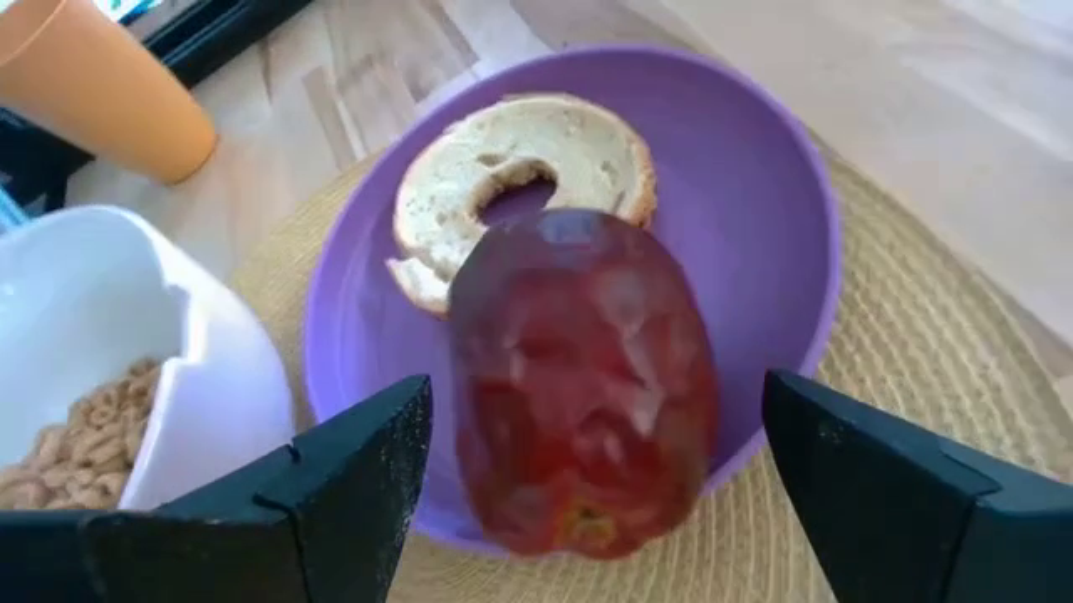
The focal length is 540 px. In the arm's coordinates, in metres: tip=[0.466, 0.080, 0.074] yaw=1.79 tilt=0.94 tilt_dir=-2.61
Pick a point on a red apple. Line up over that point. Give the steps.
Red apple: at (587, 386)
Going straight down, the gripper lands at: (602, 396)
Offset right in the picture ≈ -0.002 m
Offset up in the picture ≈ 0.003 m
Picture right, in the arm's axes = (cos(yaw), sin(yaw)) = (cos(1.79), sin(1.79)) = (-0.217, 0.976)
Picture up, in the arm's axes = (-sin(yaw), cos(yaw)) = (-0.976, -0.217)
Move = offset right × picture right + offset up × picture up = -0.002 × (-0.217, 0.976) + 0.003 × (-0.976, -0.217) = (-0.002, -0.003) m
New position = tip + move = (0.466, 0.080) + (-0.002, -0.003) = (0.464, 0.077) m
Length of the move = √((-0.002)² + (-0.003)²) = 0.004 m
Lined up before moving (within 0.02 m)? 0.004 < 0.02, so yes
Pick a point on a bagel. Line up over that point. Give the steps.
Bagel: at (520, 168)
Going straight down, the gripper lands at: (602, 396)
Offset right in the picture ≈ -0.046 m
Offset up in the picture ≈ 0.121 m
Picture right, in the arm's axes = (cos(yaw), sin(yaw)) = (cos(1.79), sin(1.79)) = (-0.217, 0.976)
Picture up, in the arm's axes = (-sin(yaw), cos(yaw)) = (-0.976, -0.217)
Move = offset right × picture right + offset up × picture up = -0.046 × (-0.217, 0.976) + 0.121 × (-0.976, -0.217) = (-0.108, -0.071) m
New position = tip + move = (0.466, 0.080) + (-0.108, -0.071) = (0.358, 0.009) m
Length of the move = √((-0.108)² + (-0.071)²) = 0.129 m
Lined up before moving (within 0.02 m)? 0.129 ≥ 0.02, so no
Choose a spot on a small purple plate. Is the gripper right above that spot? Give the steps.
Small purple plate: at (755, 218)
Going straight down, the gripper lands at: (602, 396)
Offset right in the picture ≈ 0.038 m
Offset up in the picture ≈ 0.078 m
Picture right, in the arm's axes = (cos(yaw), sin(yaw)) = (cos(1.79), sin(1.79)) = (-0.217, 0.976)
Picture up, in the arm's axes = (-sin(yaw), cos(yaw)) = (-0.976, -0.217)
Move = offset right × picture right + offset up × picture up = 0.038 × (-0.217, 0.976) + 0.078 × (-0.976, -0.217) = (-0.084, 0.020) m
New position = tip + move = (0.466, 0.080) + (-0.084, 0.020) = (0.382, 0.100) m
Length of the move = √((-0.084)² + 0.020²) = 0.086 m
Lined up (within 0.02 m)? 0.086 ≥ 0.02, so no
